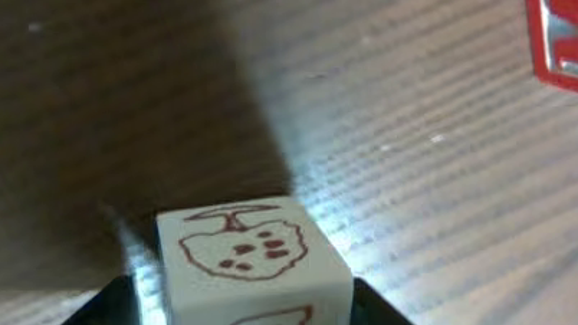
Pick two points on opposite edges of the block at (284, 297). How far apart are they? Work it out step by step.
True size ≈ 3.1 cm
Edges: (167, 310), (352, 290)
Size in the image = √((352 - 167)² + (310 - 290)²) = 186 px
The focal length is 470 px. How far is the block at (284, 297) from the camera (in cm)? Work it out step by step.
Distance = focal length · true size / size in the image = 470 · 3.1 / 186 = 7.8 cm
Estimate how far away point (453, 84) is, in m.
0.107
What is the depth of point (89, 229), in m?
0.096
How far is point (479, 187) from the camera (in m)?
0.120
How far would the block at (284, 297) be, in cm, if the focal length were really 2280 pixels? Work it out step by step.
Distance = focal length · true size / size in the image = 2280 · 3.1 / 186 = 38.0 cm
